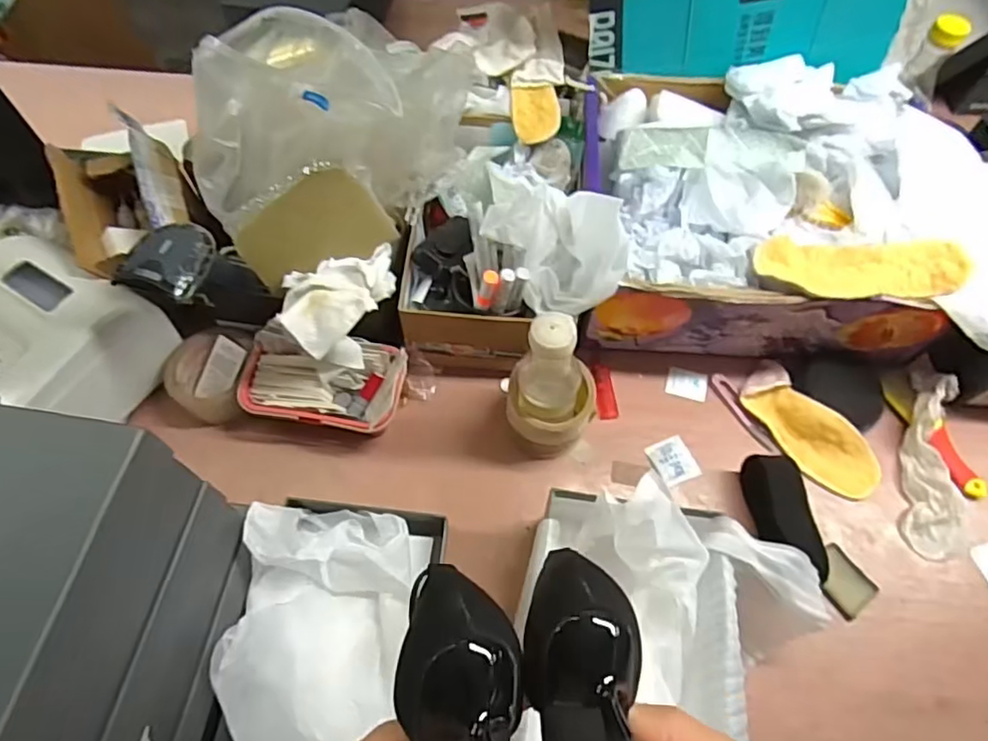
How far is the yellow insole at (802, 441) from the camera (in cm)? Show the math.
Endpoints: (768, 388), (870, 495)
Physical span: about 16.0 cm
Apparent span = sqrt((870 - 768)^2 + (495 - 388)^2) = 148 px
Focal length: about 610 px
Distance from the camera = focal length * physical span / apparent span = 610 * 16.0 / 148 = 65.9 cm
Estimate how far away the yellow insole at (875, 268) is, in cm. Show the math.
Endpoints: (751, 265), (972, 270)
Physical span: about 21.6 cm
Apparent span = sqrt((972 - 751)^2 + (270 - 265)^2) = 221 px
Distance from the camera = focal length * physical span / apparent span = 610 * 21.6 / 221 = 59.6 cm
